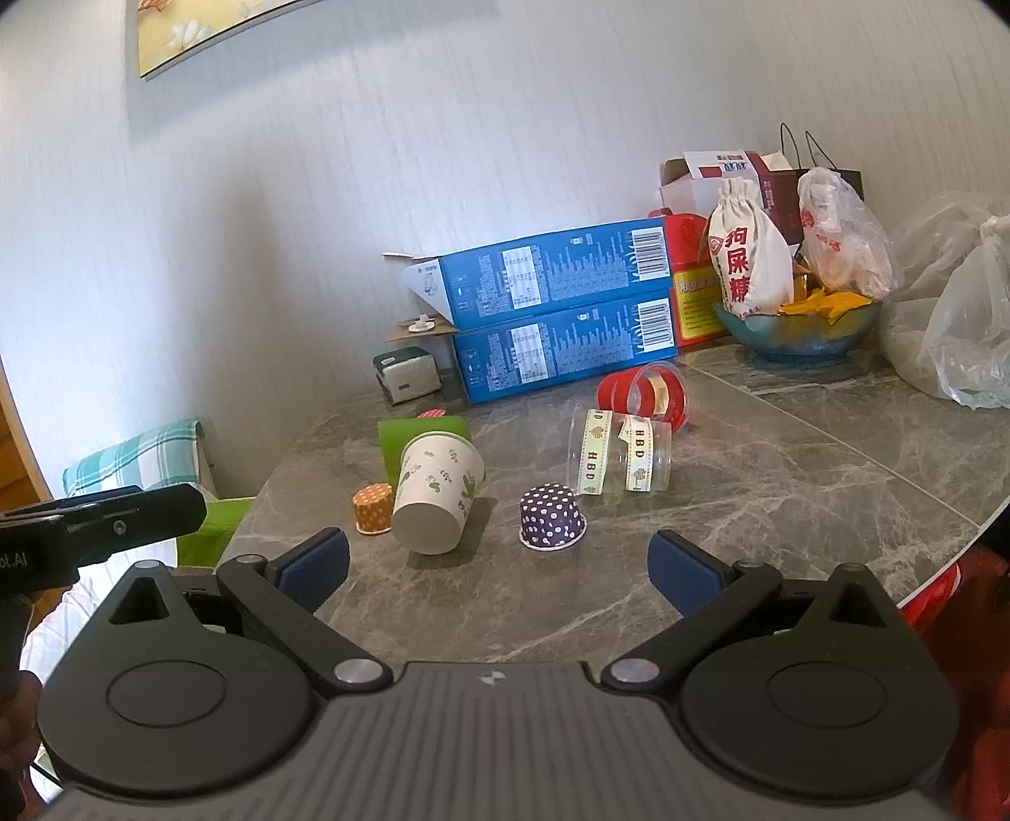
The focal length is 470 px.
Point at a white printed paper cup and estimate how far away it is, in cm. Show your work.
Pixel: (440, 466)
Edges: (428, 554), (448, 432)
Size in pixels = √((448 − 428)² + (554 − 432)²) = 124 px
Real size ≈ 10.0 cm
Distance = focal length × real size / size in pixels = 470 × 10.0 / 124 = 37.9 cm
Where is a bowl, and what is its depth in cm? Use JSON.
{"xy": [780, 337], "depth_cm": 48.2}
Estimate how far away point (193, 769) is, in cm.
3.1
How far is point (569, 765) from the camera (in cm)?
4.0
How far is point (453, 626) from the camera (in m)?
0.272
